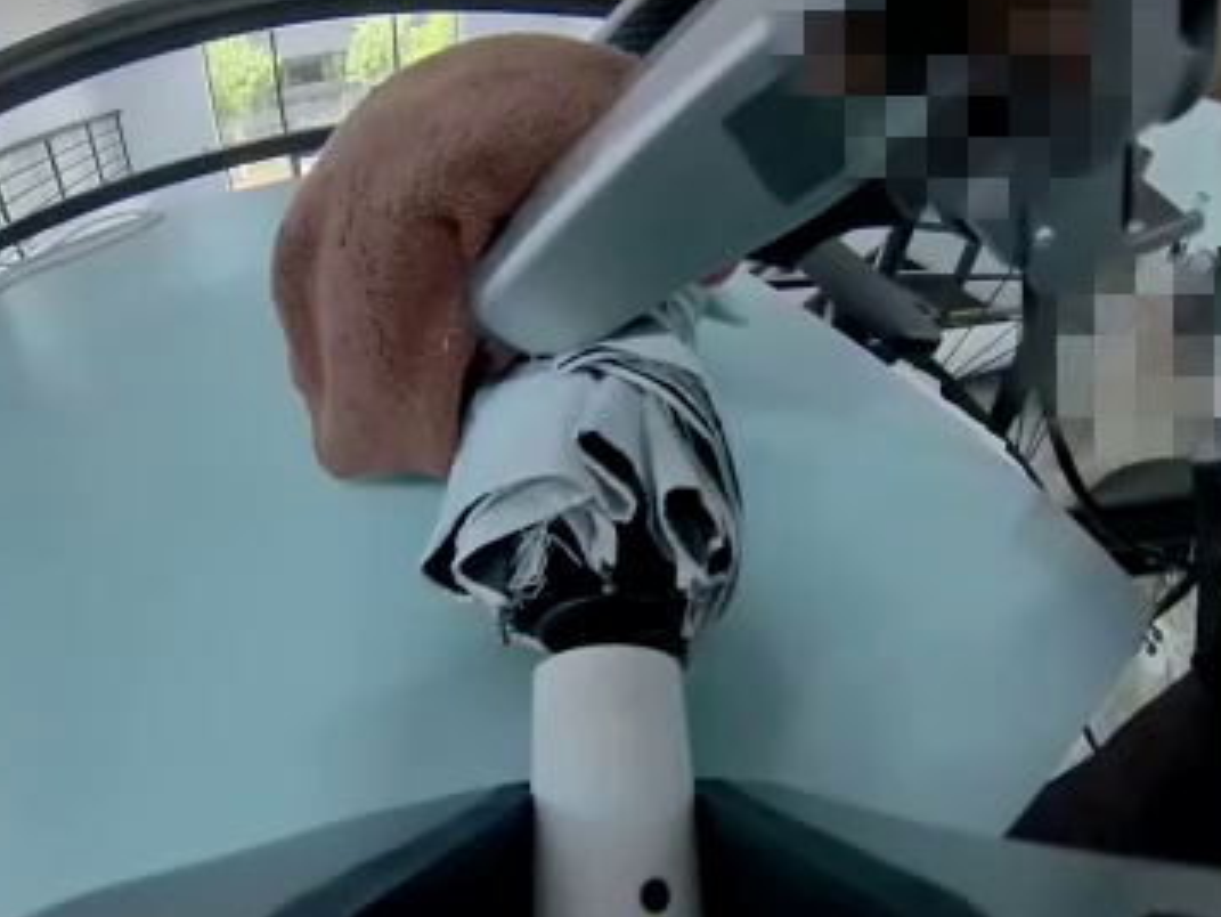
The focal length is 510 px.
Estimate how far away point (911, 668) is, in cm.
13.6
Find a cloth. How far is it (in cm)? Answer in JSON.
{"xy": [388, 258], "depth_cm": 9.1}
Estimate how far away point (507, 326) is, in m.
0.095
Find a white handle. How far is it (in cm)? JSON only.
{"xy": [624, 911], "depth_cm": 7.7}
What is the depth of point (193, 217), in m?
0.405
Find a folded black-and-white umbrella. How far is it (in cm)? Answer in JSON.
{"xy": [593, 487], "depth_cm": 9.8}
